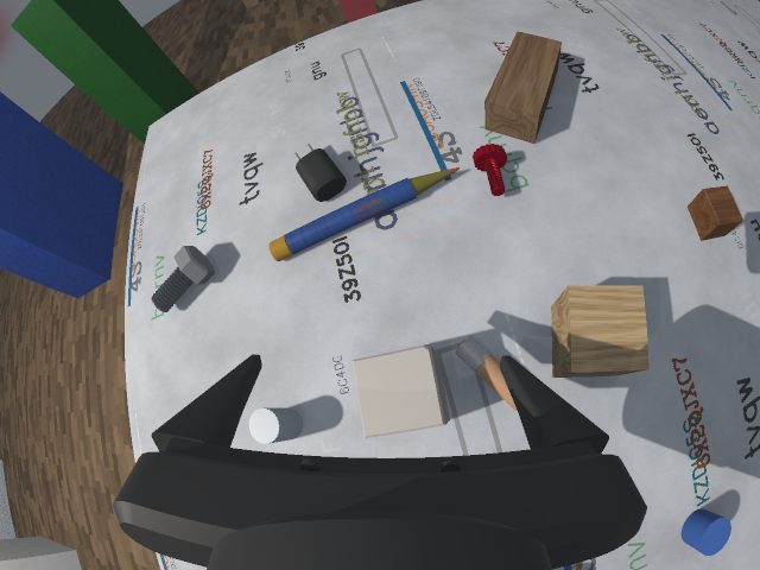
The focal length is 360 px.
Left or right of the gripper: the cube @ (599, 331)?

right

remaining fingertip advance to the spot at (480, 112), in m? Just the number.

0.188

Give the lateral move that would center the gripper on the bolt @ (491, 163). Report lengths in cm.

right by 7.4

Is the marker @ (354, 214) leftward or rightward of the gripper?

left

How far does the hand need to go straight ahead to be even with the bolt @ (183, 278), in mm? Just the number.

127

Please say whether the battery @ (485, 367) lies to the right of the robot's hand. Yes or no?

Yes

